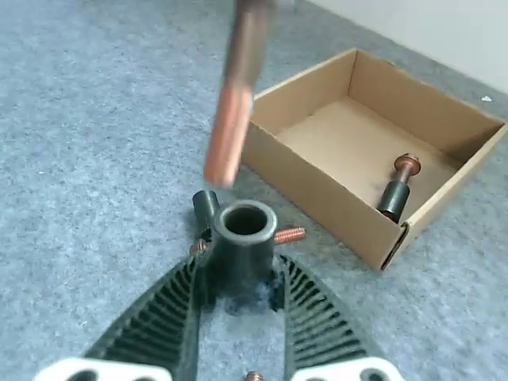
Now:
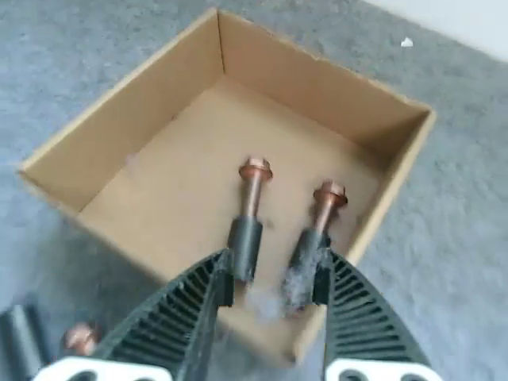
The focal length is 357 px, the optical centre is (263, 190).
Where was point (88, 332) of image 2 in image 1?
hidden
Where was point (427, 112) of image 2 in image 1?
[502, 124]
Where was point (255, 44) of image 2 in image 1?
[378, 73]
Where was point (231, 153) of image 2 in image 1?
[349, 141]
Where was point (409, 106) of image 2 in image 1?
[489, 120]
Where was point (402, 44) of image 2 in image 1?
[482, 99]
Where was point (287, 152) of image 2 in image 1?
[390, 148]
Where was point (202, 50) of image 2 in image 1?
[340, 72]
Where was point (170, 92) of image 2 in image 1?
[314, 94]
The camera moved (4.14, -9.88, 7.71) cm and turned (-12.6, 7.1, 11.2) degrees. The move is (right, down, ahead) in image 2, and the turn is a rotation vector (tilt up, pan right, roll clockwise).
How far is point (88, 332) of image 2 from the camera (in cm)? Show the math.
In image 1: hidden, so can't triangulate
Estimated depth: about 17.0 cm
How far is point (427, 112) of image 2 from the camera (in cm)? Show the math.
In image 1: (502, 124)
Lens distortion: small
Corrected for the turn = (502, 124) rotated by (12.6, -7.1, -11.2) degrees = (434, 4)
Parallax in y = 4 - 112 = -108 px
Pixels from centre = 4 - 190 = -186 px
Depth = (focal length * move down - pixels from centre * move ahead) / parallax = (357 * (-9.88) - (-186) * 7.71) / (-108) = (-3527.16 - (-1434.06)) / (-108) = -2093.1 / (-108) = 19.4 cm
